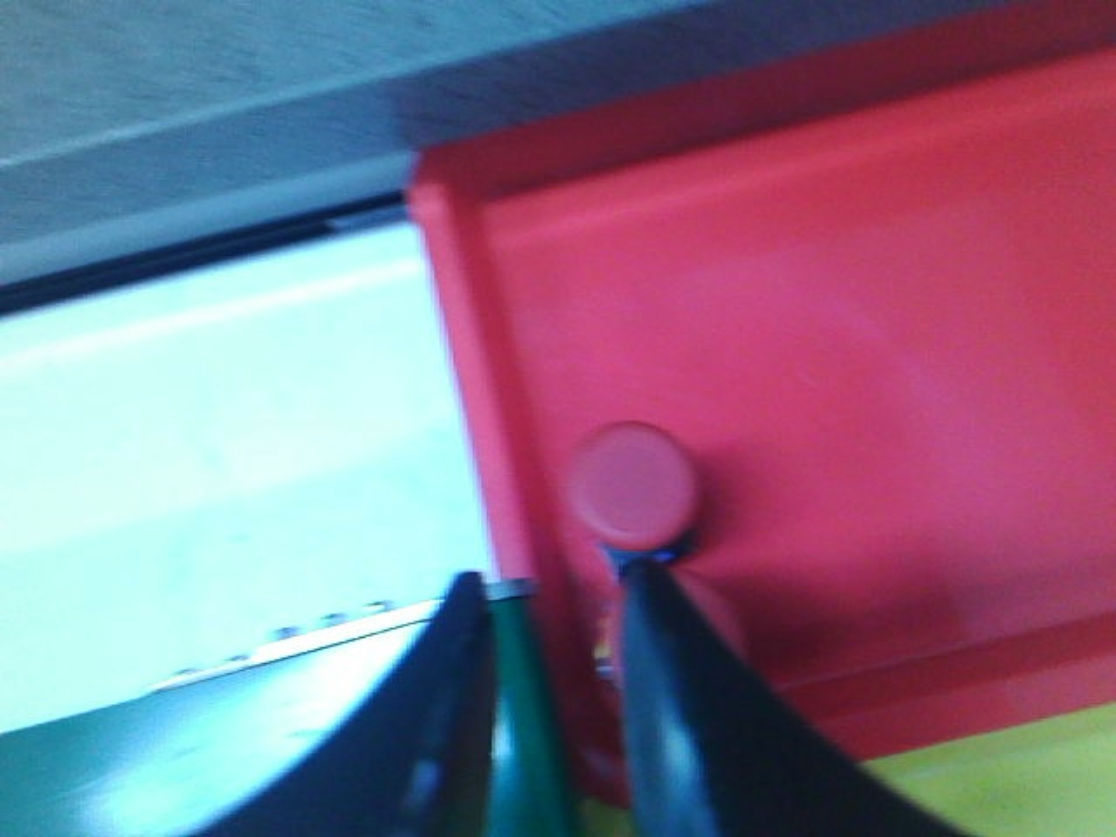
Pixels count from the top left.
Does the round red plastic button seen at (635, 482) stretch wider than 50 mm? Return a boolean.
false
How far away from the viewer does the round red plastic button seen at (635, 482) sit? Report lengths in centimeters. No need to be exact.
Roughly 24 cm from the viewpoint.
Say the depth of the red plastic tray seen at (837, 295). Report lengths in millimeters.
Looks like 335 mm.
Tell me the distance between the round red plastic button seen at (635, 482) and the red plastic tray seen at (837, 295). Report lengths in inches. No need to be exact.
roughly 6 in
